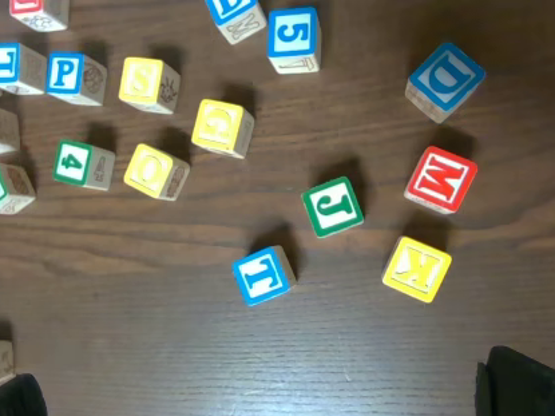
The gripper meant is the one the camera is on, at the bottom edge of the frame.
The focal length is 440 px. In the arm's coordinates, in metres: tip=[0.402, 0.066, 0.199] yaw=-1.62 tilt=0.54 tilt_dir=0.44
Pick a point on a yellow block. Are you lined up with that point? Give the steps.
Yellow block: at (417, 266)
Going straight down, the gripper lands at: (331, 303)
Error right in the picture ≈ 0.052 m
Error up in the picture ≈ 0.026 m
Picture right, in the arm's axes = (cos(yaw), sin(yaw)) = (cos(-1.62), sin(-1.62)) = (-0.049, -0.999)
Picture up, in the arm's axes = (-sin(yaw), cos(yaw)) = (0.999, -0.049)
Move = error right * picture right + error up * picture up = 0.052 * (-0.049, -0.999) + 0.026 * (0.999, -0.049) = (0.023, -0.053) m
Goal = tip + move = (0.402, 0.066) + (0.023, -0.053) = (0.425, 0.013) m
Distance to move = sqrt(0.023^2 + (-0.053)^2) = 0.058 m
Lined up (within 0.02 m)? 0.058 >= 0.02, so no
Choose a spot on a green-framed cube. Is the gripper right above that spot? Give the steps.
Green-framed cube: at (330, 205)
Going straight down, the gripper lands at: (331, 303)
Error right in the picture ≈ 0.002 m
Error up in the picture ≈ 0.063 m
Picture right, in the arm's axes = (cos(yaw), sin(yaw)) = (cos(-1.62), sin(-1.62)) = (-0.049, -0.999)
Picture up, in the arm's axes = (-sin(yaw), cos(yaw)) = (0.999, -0.049)
Move = error right * picture right + error up * picture up = 0.002 * (-0.049, -0.999) + 0.063 * (0.999, -0.049) = (0.063, -0.005) m
Goal = tip + move = (0.402, 0.066) + (0.063, -0.005) = (0.465, 0.061) m
Distance to move = sqrt(0.063^2 + (-0.005)^2) = 0.063 m
Lined up (within 0.02 m)? 0.063 >= 0.02, so no
